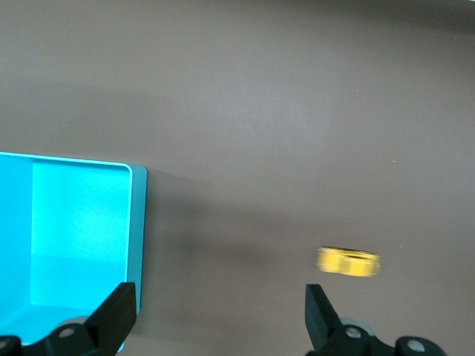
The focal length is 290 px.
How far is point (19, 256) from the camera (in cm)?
54.0
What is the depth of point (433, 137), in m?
0.55
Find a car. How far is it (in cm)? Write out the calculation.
Pixel: (349, 261)
Opposite edges: (317, 258), (380, 266)
Size in pixels = √((380 − 317)² + (266 − 258)²) = 64 px
Physical size ≈ 12.7 cm
Depth = focal length × physical size ÷ size in pixels = 290 × 12.7 ÷ 64 = 57.5 cm
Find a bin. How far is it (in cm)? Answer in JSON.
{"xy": [138, 222], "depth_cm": 52.5}
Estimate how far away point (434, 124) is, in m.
0.55
